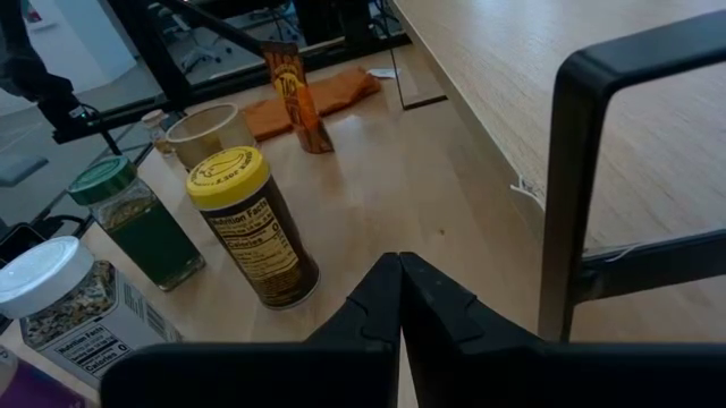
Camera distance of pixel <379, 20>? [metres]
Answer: 0.672 m
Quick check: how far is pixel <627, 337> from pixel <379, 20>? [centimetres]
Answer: 64.2 cm
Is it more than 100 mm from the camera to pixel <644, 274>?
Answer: nope
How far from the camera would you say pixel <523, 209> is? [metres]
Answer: 0.085 m
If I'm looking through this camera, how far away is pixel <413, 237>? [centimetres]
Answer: 28.6 cm
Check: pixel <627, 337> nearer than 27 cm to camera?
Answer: yep
